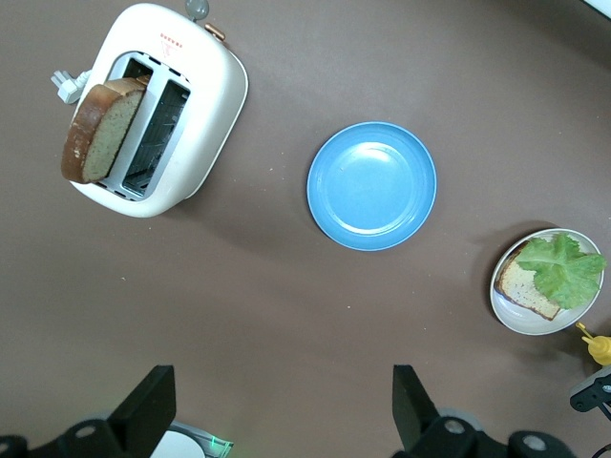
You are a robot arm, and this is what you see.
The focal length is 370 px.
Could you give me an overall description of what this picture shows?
A brownish-grey tabletop is seen from above, with a white toaster holding a slice of bread, an empty blue plate, and a small white plate with bread and a green lettuce leaf. Dark gripper parts stick up from the bottom edge, and a small yellow object sits at the right edge.

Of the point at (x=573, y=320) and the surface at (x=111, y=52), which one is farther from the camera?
the point at (x=573, y=320)

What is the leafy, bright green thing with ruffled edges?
A lettuce leaf

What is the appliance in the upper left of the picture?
A toaster

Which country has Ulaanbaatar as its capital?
Mongolia

